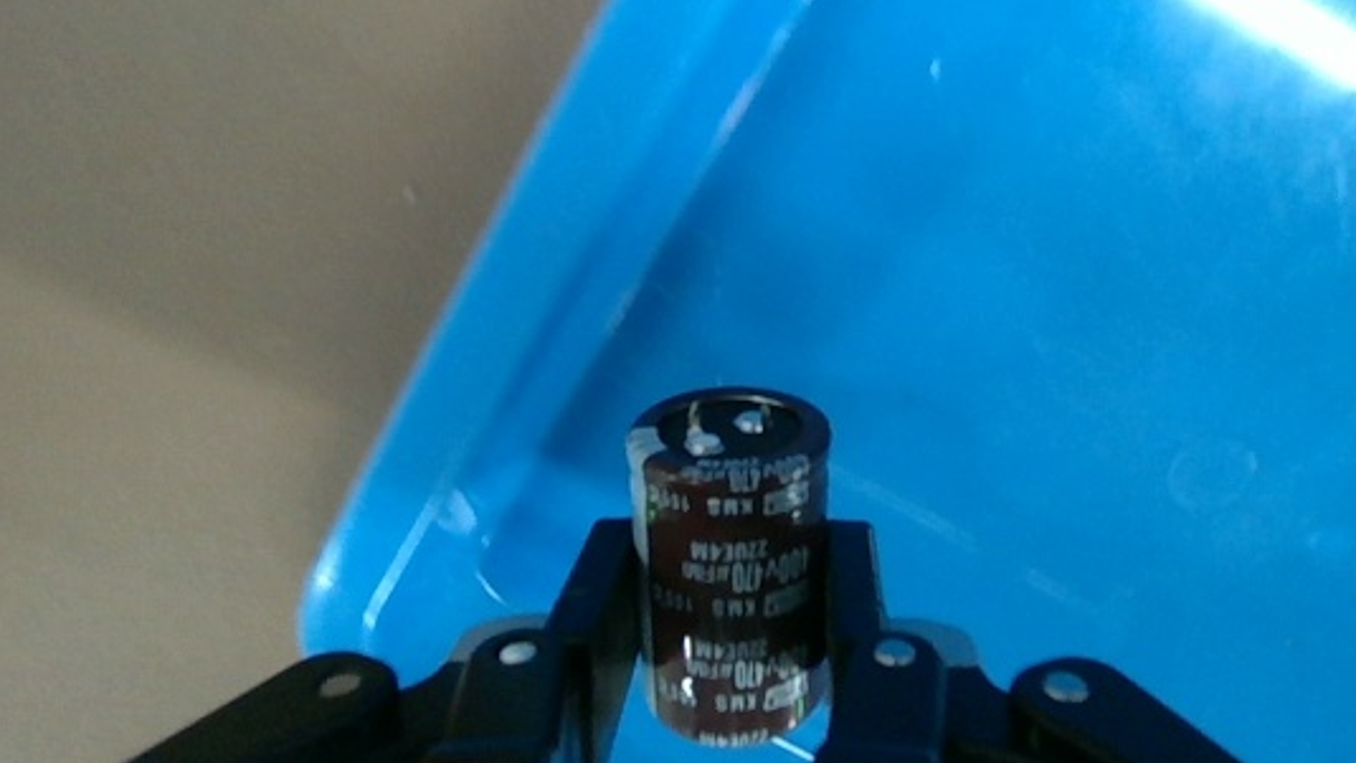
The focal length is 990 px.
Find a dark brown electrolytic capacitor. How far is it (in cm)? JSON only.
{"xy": [731, 551], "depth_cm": 13.6}
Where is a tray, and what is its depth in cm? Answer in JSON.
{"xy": [1116, 206], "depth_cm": 16.7}
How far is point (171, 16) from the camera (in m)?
0.170
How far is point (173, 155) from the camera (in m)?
0.179
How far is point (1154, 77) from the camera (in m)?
0.158
